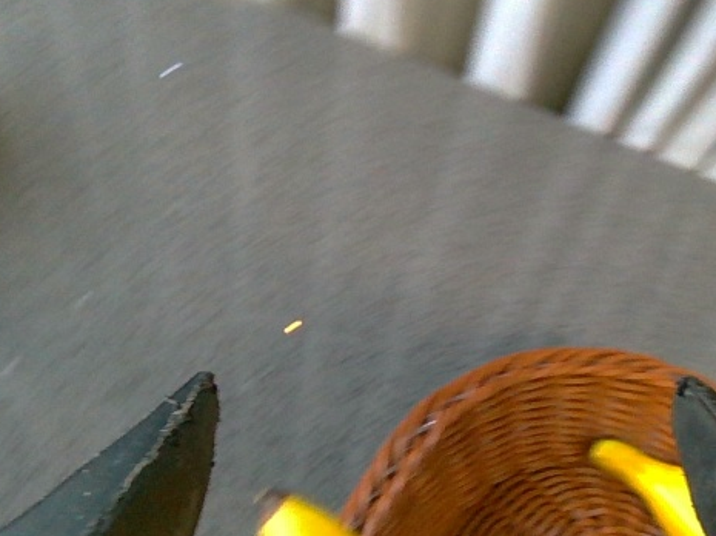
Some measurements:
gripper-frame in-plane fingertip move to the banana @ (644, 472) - 10.4 centimetres to the right; 15.4 centimetres down
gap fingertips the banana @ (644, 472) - 21.9 centimetres
